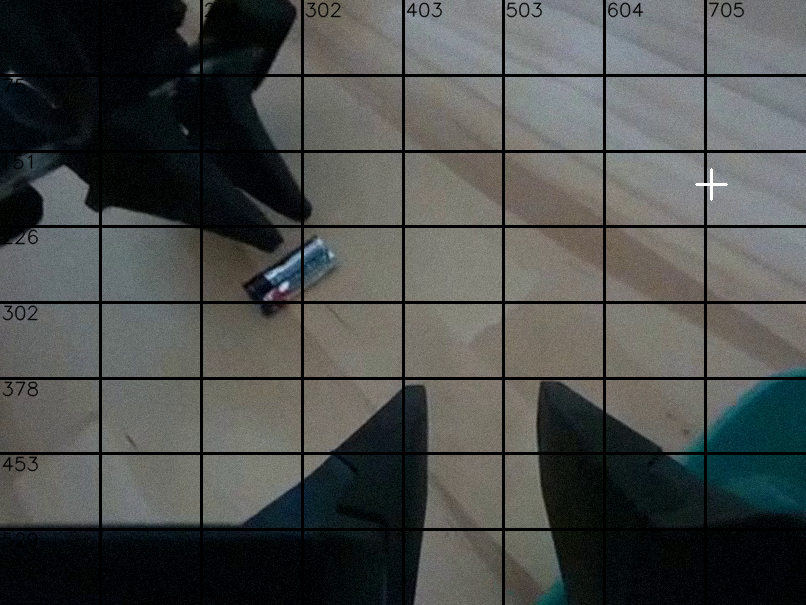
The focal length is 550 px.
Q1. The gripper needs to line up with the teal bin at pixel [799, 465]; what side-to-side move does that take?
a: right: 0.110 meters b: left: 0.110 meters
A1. a

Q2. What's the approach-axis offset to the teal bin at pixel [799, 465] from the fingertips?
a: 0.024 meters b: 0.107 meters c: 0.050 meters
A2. c

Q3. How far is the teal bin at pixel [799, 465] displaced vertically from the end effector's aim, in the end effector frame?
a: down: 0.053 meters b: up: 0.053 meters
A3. a

